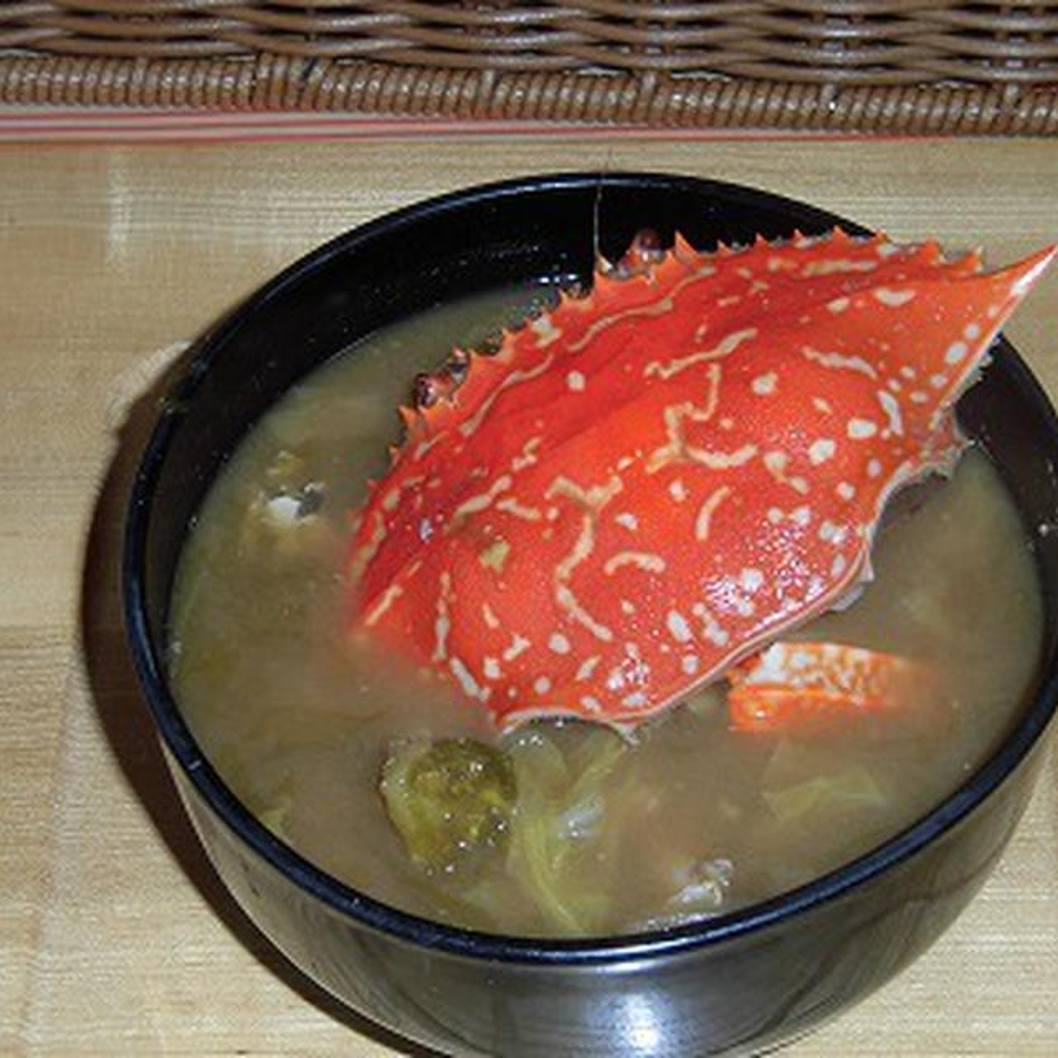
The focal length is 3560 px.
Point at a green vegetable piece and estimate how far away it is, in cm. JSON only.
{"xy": [450, 802], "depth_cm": 52.5}
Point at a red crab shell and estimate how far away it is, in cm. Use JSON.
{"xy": [667, 470], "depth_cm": 52.5}
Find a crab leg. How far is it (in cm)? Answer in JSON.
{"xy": [822, 685], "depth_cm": 53.9}
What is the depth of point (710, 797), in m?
0.53
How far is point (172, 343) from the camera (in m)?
0.66
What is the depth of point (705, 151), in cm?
69.1
